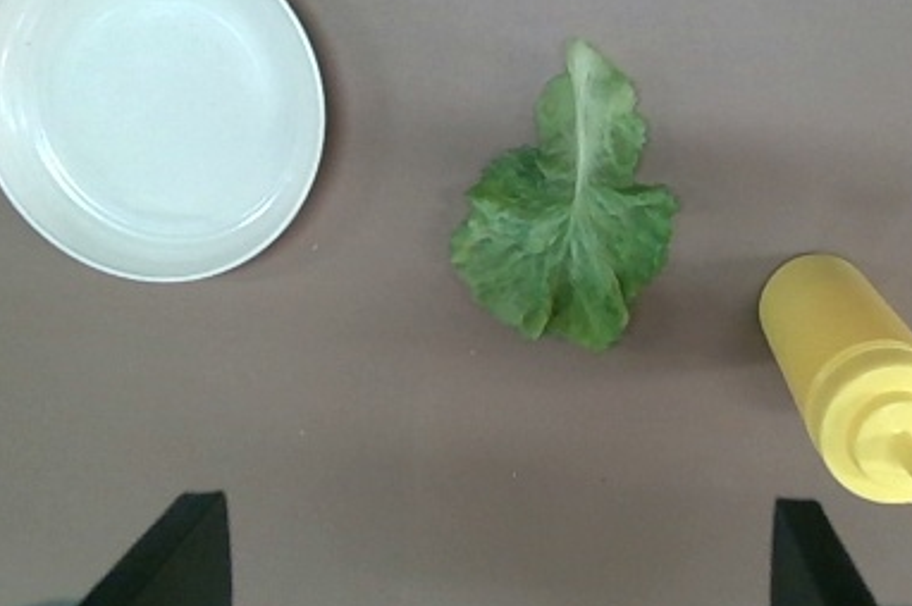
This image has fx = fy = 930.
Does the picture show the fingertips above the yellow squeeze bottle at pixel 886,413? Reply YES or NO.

NO

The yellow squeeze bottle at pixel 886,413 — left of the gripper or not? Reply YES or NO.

NO

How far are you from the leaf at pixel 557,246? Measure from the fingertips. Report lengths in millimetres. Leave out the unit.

355

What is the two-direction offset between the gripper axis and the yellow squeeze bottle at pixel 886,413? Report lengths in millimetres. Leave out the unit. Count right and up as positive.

(137, -53)

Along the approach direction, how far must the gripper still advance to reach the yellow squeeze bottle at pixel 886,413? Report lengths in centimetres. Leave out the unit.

19.2

